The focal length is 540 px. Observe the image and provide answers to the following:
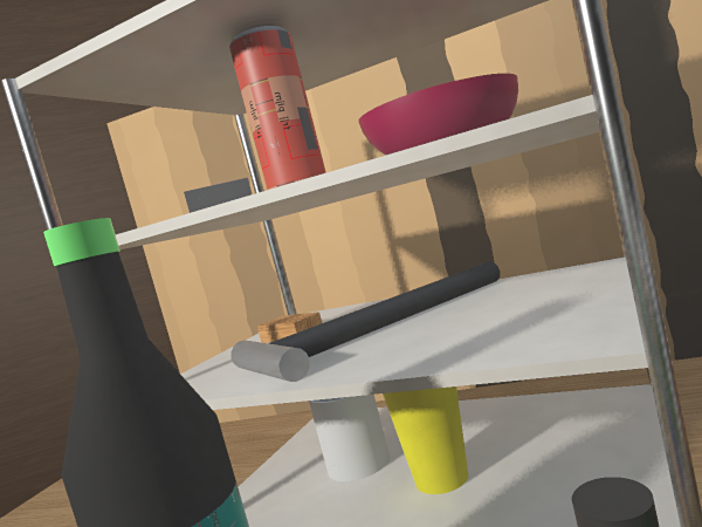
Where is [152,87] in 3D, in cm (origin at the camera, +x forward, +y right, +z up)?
(54.9, -19.6, 17.4)

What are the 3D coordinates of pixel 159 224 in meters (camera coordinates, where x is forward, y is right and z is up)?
(0.435, -0.150, 0.031)

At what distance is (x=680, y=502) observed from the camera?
304 mm

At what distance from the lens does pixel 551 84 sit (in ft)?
2.707

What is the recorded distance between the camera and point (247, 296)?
3.466ft

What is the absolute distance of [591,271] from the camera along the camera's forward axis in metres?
0.556

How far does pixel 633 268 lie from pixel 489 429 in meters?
0.351

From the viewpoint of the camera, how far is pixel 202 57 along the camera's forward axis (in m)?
0.500

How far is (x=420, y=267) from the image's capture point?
938 mm

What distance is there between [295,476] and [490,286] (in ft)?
1.003

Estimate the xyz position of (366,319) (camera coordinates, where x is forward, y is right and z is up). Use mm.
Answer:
(522, 16, -54)

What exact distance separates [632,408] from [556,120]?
386mm

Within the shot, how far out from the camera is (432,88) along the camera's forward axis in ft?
1.373

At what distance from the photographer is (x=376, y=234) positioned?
0.954 m

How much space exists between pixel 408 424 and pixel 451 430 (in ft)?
0.127

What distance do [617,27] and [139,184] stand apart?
2.906 ft

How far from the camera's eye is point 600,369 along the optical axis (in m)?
0.314

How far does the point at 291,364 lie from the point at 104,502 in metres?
0.194
